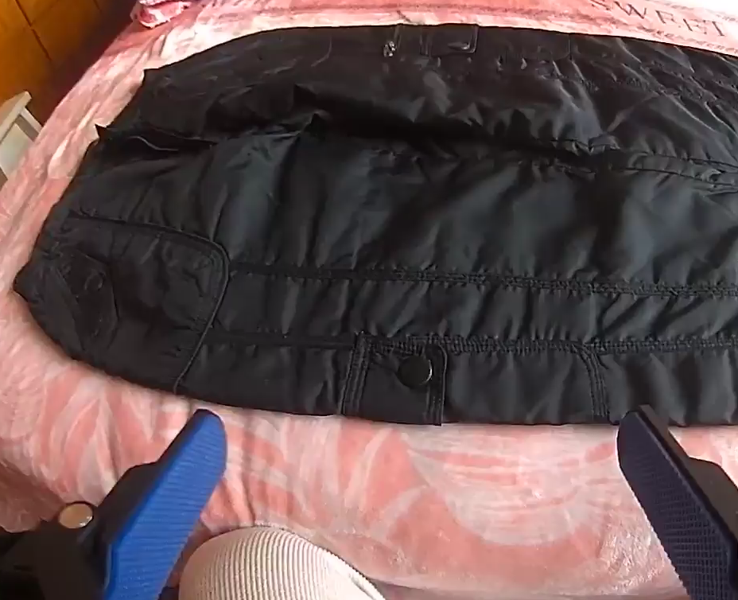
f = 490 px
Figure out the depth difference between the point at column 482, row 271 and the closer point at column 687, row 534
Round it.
About 24 centimetres.
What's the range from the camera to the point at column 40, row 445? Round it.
About 31 centimetres.
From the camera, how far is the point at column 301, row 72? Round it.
About 43 centimetres.
